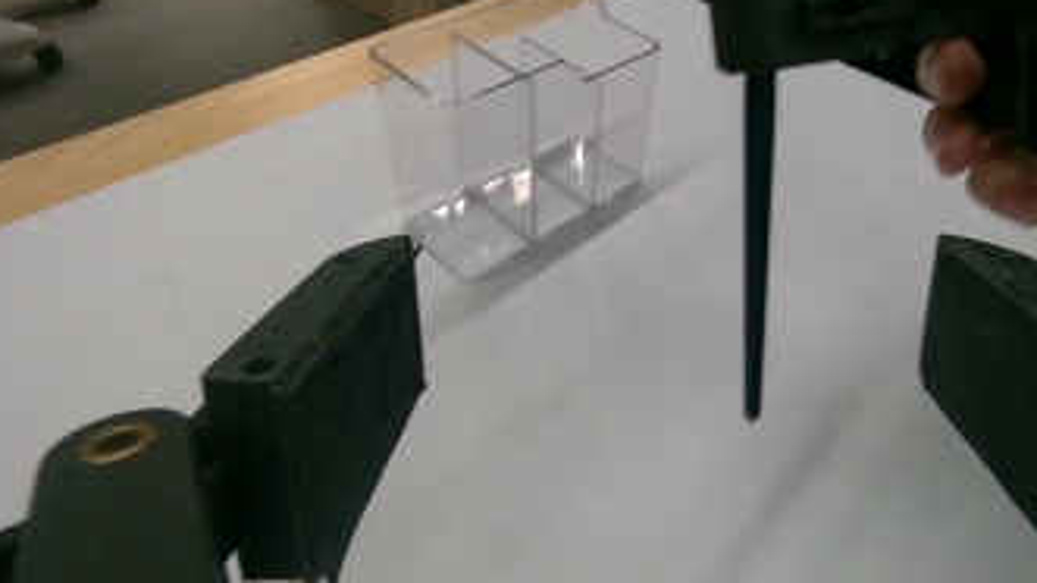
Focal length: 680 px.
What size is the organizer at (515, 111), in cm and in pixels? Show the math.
Physical span ≈ 13.3 cm
Edges: (395, 171), (651, 86)
Span in the image = √((651 − 395)² + (171 − 86)²) = 270 px
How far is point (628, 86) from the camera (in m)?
0.334
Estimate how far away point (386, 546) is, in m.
0.236
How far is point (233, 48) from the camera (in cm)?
164.2
